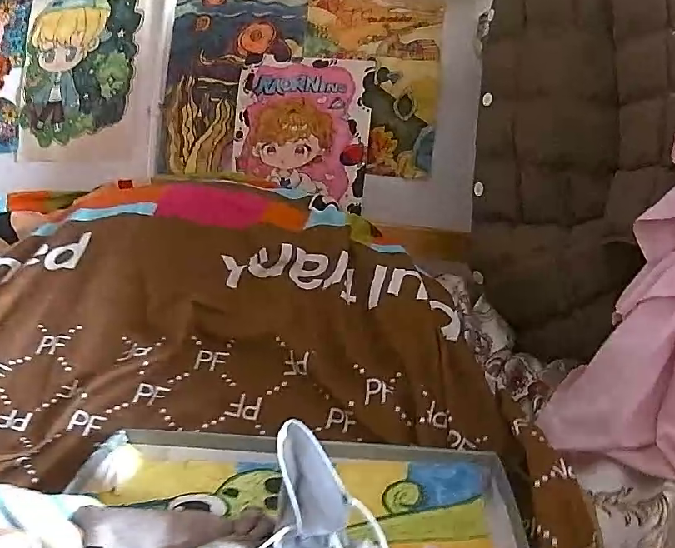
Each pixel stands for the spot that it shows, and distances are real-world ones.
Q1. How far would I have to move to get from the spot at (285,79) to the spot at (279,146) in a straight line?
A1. 0.135m

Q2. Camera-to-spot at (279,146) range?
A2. 1.175m

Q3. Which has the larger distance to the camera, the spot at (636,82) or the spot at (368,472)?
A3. the spot at (636,82)

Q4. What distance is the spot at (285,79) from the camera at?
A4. 1.154m

